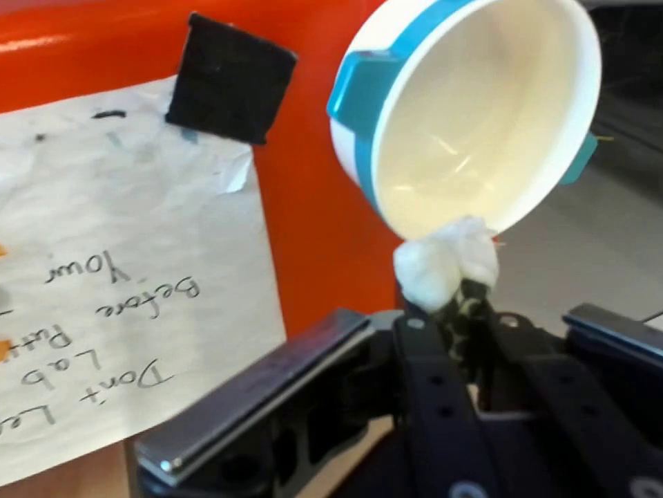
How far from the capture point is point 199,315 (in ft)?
0.975

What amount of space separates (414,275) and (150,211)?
162mm

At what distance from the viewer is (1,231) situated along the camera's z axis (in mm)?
231

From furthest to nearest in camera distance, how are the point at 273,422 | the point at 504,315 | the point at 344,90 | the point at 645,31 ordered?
the point at 645,31 > the point at 344,90 > the point at 504,315 > the point at 273,422

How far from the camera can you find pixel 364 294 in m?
0.350

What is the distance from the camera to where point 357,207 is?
1.010 ft

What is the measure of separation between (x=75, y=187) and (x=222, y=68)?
85 millimetres

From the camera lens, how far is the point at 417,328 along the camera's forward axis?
126 mm

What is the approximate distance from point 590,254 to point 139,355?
2.217ft

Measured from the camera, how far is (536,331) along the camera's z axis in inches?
4.88

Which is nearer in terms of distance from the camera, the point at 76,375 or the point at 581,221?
the point at 76,375

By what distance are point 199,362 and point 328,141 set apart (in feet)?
0.514

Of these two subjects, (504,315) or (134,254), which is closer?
(504,315)

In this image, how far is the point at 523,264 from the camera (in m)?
0.739

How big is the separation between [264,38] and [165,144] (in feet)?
0.219

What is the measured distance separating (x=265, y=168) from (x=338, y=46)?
2.79 inches

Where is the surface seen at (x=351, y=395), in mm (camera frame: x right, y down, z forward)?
(5, 34, 118)

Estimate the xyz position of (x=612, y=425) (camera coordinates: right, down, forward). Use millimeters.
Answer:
(47, 29, 83)

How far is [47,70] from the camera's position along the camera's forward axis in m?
0.207

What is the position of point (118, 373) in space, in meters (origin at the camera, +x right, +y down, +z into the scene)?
(-0.122, 0.072, 0.297)

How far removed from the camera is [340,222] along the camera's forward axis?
0.308m

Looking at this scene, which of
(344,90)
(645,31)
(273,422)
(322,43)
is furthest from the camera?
(645,31)

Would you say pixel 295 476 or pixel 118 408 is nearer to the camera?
pixel 295 476
